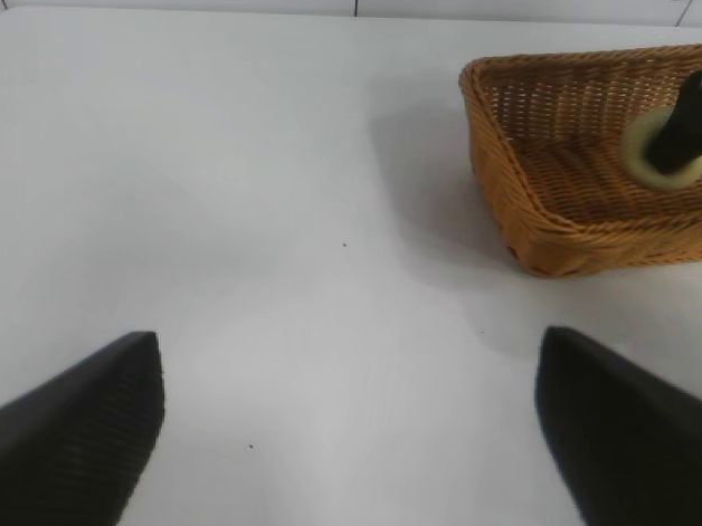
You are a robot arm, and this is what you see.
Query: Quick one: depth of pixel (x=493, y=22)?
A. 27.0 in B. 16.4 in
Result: A. 27.0 in
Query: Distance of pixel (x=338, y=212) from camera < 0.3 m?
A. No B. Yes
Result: A. No
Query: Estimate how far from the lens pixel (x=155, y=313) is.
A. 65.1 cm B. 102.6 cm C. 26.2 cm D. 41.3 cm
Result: D. 41.3 cm
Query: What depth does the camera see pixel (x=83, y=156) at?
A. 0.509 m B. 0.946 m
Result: A. 0.509 m
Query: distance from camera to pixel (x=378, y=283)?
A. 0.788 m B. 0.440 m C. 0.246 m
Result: B. 0.440 m
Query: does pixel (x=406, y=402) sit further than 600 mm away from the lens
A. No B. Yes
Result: A. No
